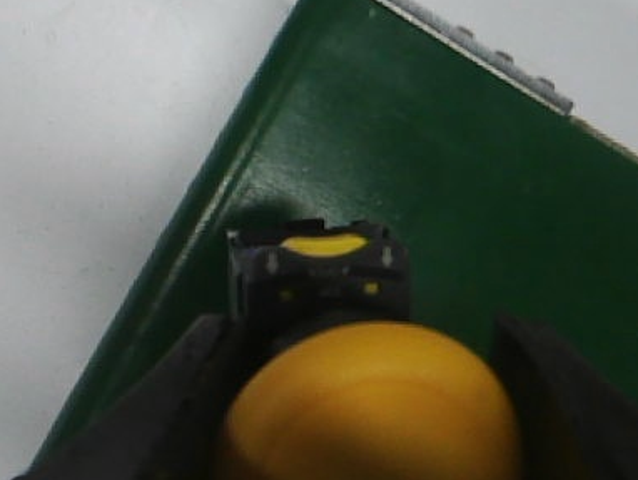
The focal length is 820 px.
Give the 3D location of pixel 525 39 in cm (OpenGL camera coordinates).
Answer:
(7.6, 7.3, -29.3)

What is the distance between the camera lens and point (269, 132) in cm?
20.8

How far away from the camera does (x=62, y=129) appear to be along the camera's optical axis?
264 mm

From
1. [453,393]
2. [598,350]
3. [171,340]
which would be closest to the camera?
[453,393]

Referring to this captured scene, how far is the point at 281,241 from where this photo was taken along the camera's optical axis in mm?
138

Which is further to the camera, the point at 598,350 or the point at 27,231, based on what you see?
the point at 27,231

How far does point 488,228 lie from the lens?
0.220 metres

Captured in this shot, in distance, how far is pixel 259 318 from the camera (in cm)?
12.6

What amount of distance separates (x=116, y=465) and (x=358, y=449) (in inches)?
1.17

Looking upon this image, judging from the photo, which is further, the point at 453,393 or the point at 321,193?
the point at 321,193

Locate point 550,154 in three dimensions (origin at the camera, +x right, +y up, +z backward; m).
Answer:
(0.064, 0.023, -0.222)

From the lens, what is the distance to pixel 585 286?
227mm

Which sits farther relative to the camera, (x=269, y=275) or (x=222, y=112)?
(x=222, y=112)

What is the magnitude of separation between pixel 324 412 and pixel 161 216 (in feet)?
0.597

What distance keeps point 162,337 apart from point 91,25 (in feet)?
0.374

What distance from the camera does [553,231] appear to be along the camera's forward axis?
223 mm

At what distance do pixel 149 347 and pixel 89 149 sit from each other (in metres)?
0.088

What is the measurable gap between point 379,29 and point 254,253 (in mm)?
103

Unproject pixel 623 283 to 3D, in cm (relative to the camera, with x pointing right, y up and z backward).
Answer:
(8.6, -1.2, -22.9)

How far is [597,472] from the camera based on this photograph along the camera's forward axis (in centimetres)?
8.4

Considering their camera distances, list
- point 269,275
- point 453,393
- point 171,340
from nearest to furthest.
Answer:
point 453,393, point 269,275, point 171,340

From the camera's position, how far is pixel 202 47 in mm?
271
